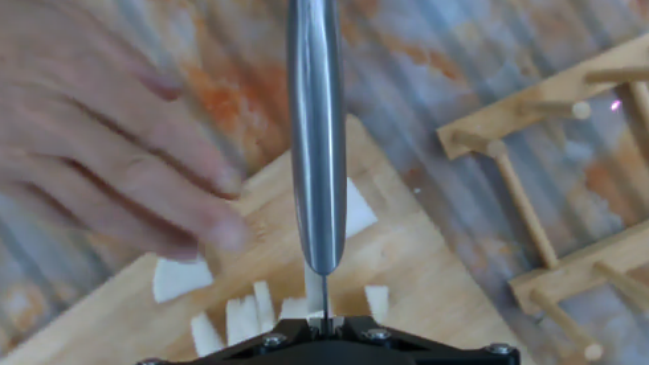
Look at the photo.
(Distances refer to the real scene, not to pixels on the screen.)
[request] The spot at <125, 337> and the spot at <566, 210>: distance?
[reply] 0.304 m.
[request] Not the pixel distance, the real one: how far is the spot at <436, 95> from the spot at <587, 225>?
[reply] 0.132 m.
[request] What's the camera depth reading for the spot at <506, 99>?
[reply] 0.375 m.
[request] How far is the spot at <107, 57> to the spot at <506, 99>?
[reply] 0.240 m.
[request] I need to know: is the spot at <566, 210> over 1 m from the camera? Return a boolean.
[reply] False
